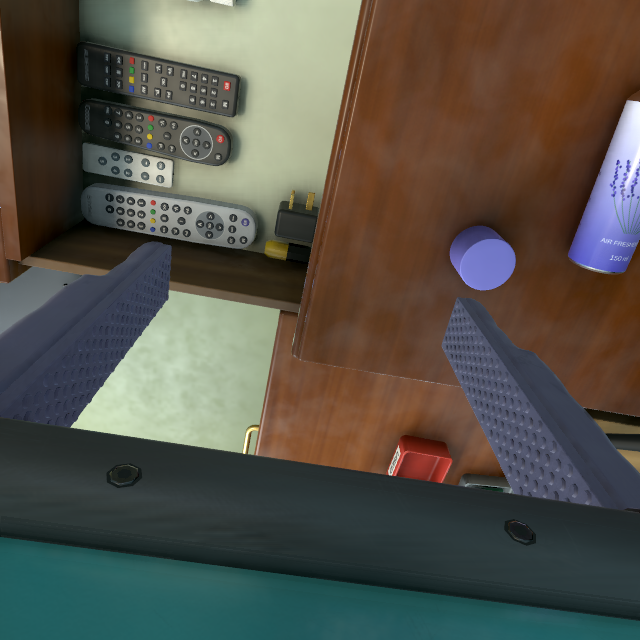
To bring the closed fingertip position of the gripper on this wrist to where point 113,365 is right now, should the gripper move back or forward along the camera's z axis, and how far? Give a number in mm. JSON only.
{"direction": "back", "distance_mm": 58}

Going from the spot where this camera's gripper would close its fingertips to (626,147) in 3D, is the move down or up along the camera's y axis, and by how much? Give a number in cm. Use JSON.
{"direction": "up", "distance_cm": 11.9}

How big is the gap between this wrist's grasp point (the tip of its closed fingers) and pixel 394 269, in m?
0.252

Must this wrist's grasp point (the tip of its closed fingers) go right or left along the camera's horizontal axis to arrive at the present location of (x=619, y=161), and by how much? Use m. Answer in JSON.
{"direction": "right", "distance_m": 0.230}

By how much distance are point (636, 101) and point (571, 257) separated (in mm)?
123

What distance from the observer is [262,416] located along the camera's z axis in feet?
2.220

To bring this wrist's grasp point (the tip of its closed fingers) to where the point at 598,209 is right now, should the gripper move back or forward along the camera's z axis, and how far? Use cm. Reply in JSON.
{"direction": "forward", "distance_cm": 18.3}

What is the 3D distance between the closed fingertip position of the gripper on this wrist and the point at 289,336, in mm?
411

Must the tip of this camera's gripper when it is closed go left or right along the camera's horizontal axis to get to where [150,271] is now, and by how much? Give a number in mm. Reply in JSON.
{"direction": "left", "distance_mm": 57}

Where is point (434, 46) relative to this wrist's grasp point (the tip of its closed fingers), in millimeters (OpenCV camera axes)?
(88, -194, 157)

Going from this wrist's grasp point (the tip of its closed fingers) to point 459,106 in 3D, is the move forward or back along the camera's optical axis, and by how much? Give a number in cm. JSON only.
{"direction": "forward", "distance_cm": 17.7}

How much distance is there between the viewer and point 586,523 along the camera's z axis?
0.257 ft

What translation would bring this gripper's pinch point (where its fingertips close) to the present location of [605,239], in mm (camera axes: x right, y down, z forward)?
(230, -55, 184)

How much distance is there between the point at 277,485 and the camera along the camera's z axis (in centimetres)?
7.3

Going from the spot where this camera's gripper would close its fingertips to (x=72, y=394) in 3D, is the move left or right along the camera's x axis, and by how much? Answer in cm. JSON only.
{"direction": "left", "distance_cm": 5.9}

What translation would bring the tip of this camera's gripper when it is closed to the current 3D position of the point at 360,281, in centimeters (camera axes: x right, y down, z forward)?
(4.0, -2.6, 24.5)

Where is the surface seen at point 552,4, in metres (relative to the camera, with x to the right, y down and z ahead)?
(0.167, -0.227, 0.354)

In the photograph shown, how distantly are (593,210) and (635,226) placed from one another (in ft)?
0.106

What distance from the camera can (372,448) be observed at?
0.702 metres

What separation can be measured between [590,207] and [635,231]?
0.038m
